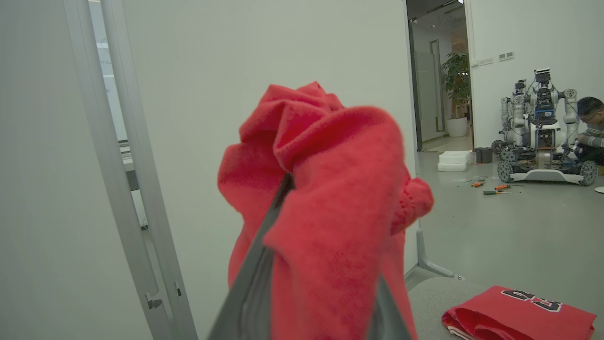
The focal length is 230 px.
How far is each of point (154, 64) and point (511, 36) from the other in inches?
179.27

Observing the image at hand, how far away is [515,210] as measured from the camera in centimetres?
173.0

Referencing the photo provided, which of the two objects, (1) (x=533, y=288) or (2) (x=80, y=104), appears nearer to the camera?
(2) (x=80, y=104)

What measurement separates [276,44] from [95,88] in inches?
16.20

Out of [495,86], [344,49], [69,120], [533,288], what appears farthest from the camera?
[495,86]

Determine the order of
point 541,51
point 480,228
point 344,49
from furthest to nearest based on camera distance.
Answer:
point 541,51 > point 480,228 > point 344,49

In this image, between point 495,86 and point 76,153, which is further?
point 495,86

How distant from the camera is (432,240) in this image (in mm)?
1566

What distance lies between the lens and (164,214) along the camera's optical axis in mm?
463

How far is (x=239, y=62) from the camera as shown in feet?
1.807

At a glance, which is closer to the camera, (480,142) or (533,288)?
(533,288)

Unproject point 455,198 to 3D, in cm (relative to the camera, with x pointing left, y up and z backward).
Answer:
(-148.0, -34.4, -219.1)

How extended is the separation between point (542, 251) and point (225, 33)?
189.5 cm

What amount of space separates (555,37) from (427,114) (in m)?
1.964

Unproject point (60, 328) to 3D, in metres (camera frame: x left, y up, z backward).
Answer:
(0.417, -0.287, -0.363)

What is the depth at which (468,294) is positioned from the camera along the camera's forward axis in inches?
20.37

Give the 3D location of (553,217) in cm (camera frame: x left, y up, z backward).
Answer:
(-178.7, -39.1, -153.9)

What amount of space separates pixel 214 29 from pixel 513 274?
1663mm

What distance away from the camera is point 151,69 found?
1.460ft

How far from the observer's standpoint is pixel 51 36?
1.135 feet

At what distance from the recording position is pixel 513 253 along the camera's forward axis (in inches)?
50.64

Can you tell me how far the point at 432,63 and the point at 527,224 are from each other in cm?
370.8

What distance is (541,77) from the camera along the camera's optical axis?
2026mm
